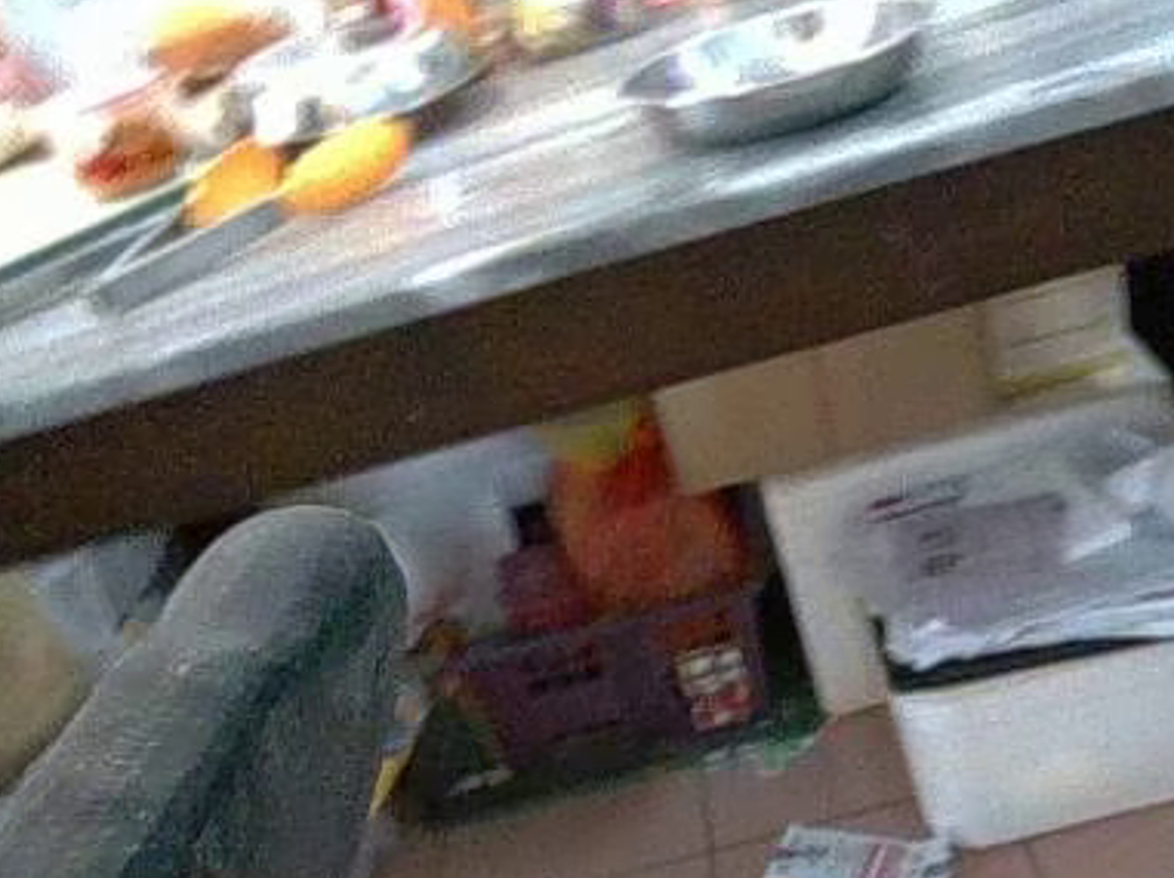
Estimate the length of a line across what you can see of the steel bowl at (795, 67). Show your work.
Real span ≈ 12.9 cm
Edge pixels: (640, 109), (920, 35)
Apparent span = √((920 - 640)² + (109 - 35)²) = 290 px
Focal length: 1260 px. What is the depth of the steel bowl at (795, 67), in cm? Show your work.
Distance = focal length · real span / apparent span = 1260 · 12.9 / 290 = 56.0 cm
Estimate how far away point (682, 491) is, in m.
1.14
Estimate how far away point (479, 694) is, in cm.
123.0
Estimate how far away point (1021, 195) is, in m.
0.55
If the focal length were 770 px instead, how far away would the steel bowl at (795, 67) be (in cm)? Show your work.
Distance = focal length · real span / apparent span = 770 · 12.9 / 290 = 34.3 cm
